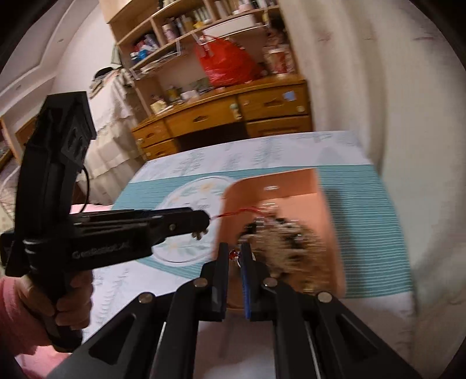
Operator: Pick the nearer of the point at [152, 285] and the wooden desk located at [233, 113].
Robot: The nearer one is the point at [152, 285].
Operator: So how far away from us is the point at [224, 109] in this picture?
Robot: Close to 32.9 inches.
Operator: Let me check the distance from the wooden desk located at [233, 113] to the red bag located at [227, 64].
Robot: approx 11.8 inches
Operator: Which one is closer up, the point at [305, 187] or the red bag located at [227, 64]?
Robot: The point at [305, 187] sits closer.
